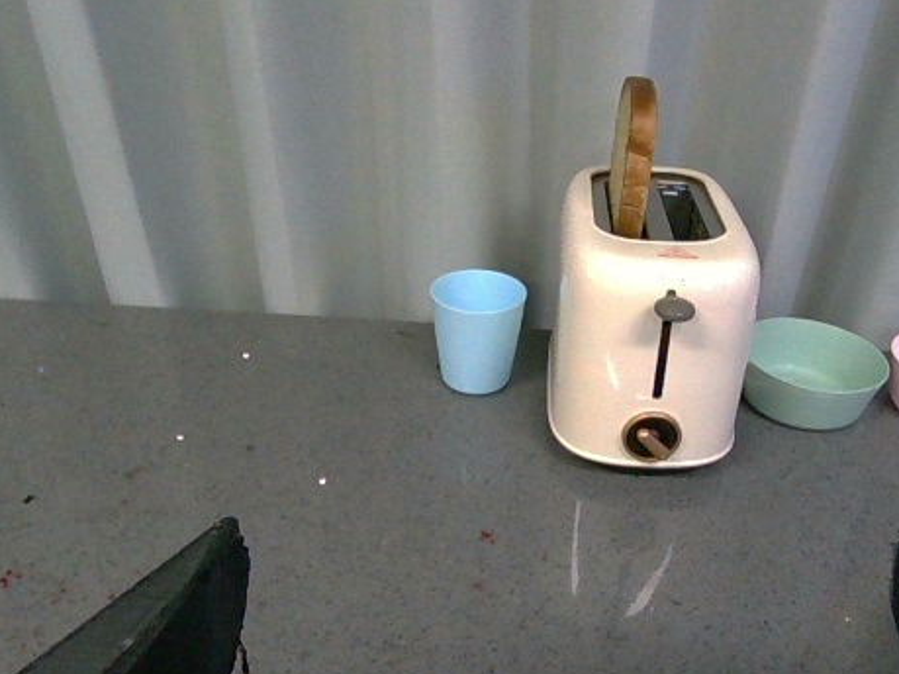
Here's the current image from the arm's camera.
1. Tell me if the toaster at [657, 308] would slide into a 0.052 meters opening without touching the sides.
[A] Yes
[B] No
B
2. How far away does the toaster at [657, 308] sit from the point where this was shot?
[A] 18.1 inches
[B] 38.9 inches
A
